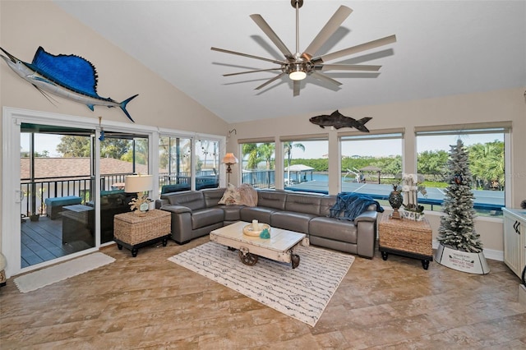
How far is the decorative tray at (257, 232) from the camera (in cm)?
316.0
